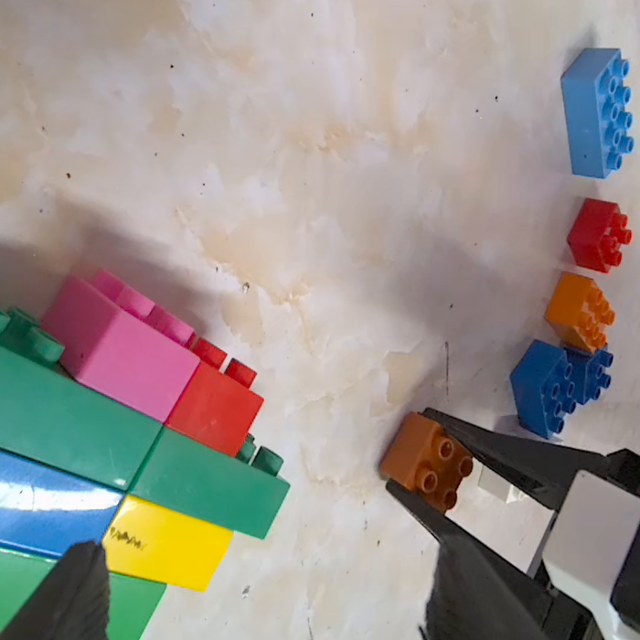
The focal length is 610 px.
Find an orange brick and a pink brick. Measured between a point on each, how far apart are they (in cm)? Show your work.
Orange brick: at (430, 463), depth: about 28.8 cm
Pink brick: at (124, 340), depth: about 15.3 cm
Offset across the image: about 13.6 cm
Depth offset = 28.8 - 15.3 = 13.5 cm
Straight-line distance = sqrt(offset across the image^2 + depth offset^2) = sqrt(13.6^2 + 13.5^2) = 19.2 cm
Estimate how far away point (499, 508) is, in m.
0.40
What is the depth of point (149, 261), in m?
0.19
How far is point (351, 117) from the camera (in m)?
0.24
